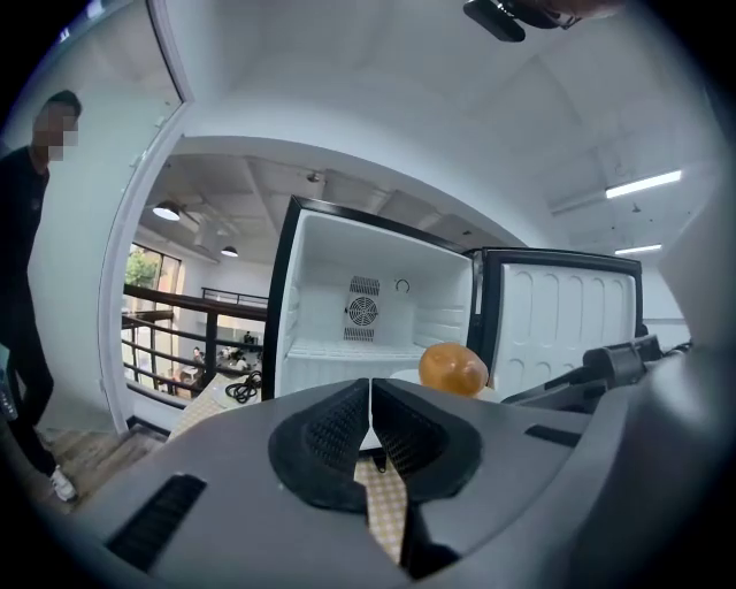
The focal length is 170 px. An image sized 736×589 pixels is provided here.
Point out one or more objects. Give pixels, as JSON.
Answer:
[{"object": "dark metal railing", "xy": [196, 305]}]

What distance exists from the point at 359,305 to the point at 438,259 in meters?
0.247

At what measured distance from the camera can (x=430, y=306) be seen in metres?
0.480

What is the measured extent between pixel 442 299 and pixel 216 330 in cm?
125.6

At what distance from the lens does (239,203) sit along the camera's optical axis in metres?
3.065

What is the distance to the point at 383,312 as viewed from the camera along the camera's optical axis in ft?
1.705

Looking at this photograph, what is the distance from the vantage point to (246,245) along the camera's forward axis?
3882 mm

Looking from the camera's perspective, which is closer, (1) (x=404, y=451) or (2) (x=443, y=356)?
(1) (x=404, y=451)

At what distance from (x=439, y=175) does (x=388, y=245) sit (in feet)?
5.378

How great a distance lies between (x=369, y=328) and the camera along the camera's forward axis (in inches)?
19.79

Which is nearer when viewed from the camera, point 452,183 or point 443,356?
point 443,356

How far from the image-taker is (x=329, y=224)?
29.0 cm

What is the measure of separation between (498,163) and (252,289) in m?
5.919

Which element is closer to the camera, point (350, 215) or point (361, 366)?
point (350, 215)

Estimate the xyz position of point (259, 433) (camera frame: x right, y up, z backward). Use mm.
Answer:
(-40, -51, -47)

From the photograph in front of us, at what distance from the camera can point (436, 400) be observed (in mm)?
75

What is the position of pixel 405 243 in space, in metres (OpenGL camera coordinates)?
(0.074, 0.103, -0.337)

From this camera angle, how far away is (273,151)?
3.432 feet
